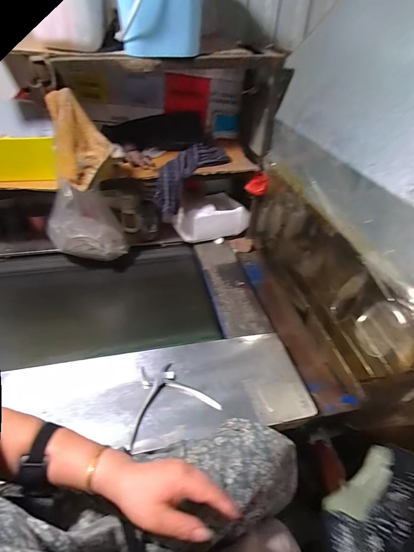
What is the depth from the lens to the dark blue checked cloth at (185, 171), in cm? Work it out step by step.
Edge pixels: (223, 149), (160, 214)
Real size parallel to the image plane ≈ 28.5 cm
Apparent size = √((223 − 160)² + (214 − 149)²) = 91 px
Focal length ≈ 300 px
Depth = focal length × real size / apparent size = 300 × 28.5 / 91 = 94.0 cm
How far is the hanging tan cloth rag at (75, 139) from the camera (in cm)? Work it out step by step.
Edge pixels: (66, 88), (83, 191)
Real size parallel to the image plane ≈ 25.2 cm
Apparent size = √((83 − 66)² + (191 − 88)²) = 104 px
Depth = focal length × real size / apparent size = 300 × 25.2 / 104 = 72.7 cm
